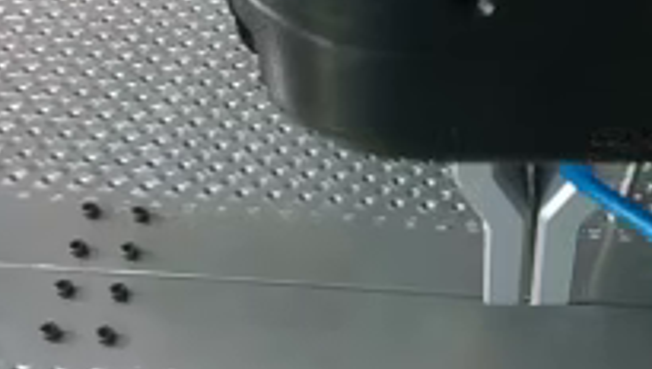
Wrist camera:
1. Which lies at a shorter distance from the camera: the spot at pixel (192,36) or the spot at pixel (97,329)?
The spot at pixel (97,329).
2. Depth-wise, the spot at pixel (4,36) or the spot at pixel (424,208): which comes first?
The spot at pixel (424,208).
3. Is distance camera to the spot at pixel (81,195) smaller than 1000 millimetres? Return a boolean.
True
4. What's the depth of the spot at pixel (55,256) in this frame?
About 603 millimetres.
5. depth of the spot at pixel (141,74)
About 713 millimetres.
